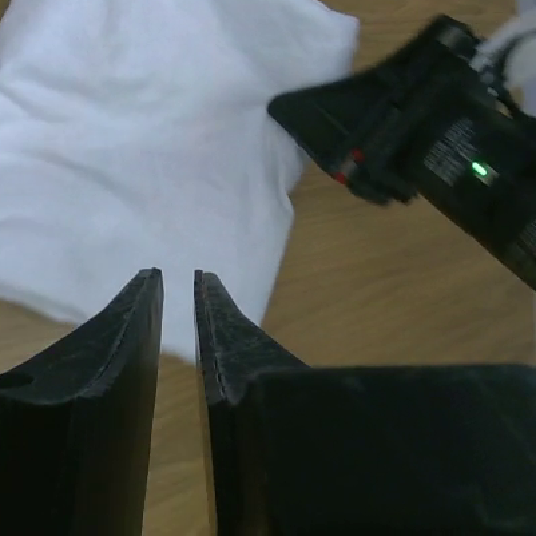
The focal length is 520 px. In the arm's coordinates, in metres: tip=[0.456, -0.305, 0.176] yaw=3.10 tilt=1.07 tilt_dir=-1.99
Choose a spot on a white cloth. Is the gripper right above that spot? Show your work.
White cloth: pixel (111, 147)
Going straight down, the gripper lands at: (28, 269)
Offset right in the picture ≈ 0.047 m
Offset up in the picture ≈ 0.069 m
Picture right, in the arm's axes = (cos(yaw), sin(yaw)) = (cos(3.10), sin(3.10)) = (-0.999, 0.042)
Picture up, in the arm's axes = (-sin(yaw), cos(yaw)) = (-0.042, -0.999)
Move = offset right × picture right + offset up × picture up = 0.047 × (-0.999, 0.042) + 0.069 × (-0.042, -0.999) = (-0.050, -0.067) m
Goal = tip + move = (0.456, -0.305) + (-0.050, -0.067) = (0.406, -0.372) m
Length of the move = √((-0.050)² + (-0.067)²) = 0.084 m
Lined up (within 0.02 m)? 0.084 ≥ 0.02, so no
